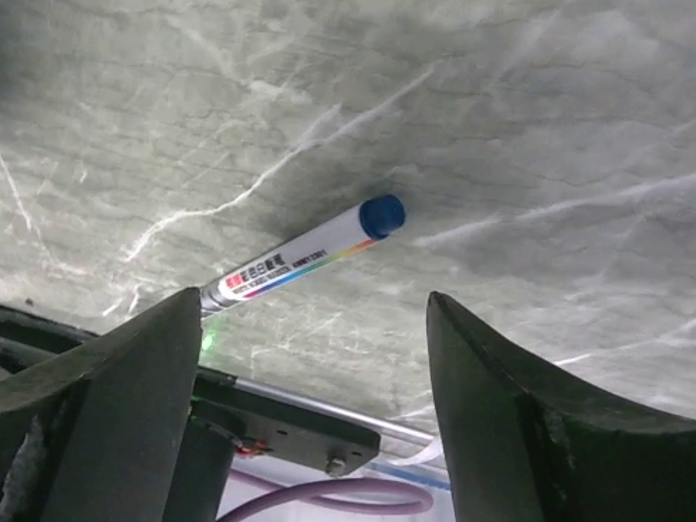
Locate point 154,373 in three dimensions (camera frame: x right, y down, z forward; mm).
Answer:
(-39, 22, 111)

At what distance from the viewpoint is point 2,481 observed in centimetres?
6.1

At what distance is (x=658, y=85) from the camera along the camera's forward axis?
101 mm

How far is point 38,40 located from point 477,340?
0.373ft

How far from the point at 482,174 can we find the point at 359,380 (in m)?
0.136

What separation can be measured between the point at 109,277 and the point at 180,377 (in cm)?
9.3

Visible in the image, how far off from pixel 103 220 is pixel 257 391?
13.4cm

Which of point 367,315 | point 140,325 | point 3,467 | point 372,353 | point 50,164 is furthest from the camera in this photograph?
point 372,353

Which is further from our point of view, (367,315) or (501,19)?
(367,315)

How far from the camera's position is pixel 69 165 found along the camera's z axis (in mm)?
154

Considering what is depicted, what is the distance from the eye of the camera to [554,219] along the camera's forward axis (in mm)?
136

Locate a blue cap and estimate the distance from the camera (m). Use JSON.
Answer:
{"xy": [383, 216], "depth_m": 0.138}

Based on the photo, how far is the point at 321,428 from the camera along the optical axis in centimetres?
28.4

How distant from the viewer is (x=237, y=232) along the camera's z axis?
16.5 centimetres

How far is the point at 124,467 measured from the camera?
0.097 metres

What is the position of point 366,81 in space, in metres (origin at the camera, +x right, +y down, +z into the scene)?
(0.004, -0.037, 0.112)

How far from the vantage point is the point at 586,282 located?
155mm
